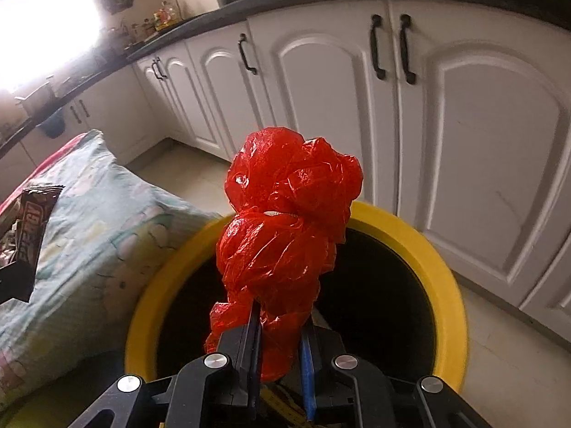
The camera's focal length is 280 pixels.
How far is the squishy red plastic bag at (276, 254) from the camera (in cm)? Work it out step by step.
Actual size ≈ 4.7 cm
Opposite edges: (220, 235), (327, 272)
Size in pixels = √((327 − 220)² + (272 − 235)²) = 113 px
Depth = focal length × actual size / size in pixels = 280 × 4.7 / 113 = 11.6 cm
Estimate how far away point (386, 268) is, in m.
0.250
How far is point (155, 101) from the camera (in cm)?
143.7
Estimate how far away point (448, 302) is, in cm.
17.3
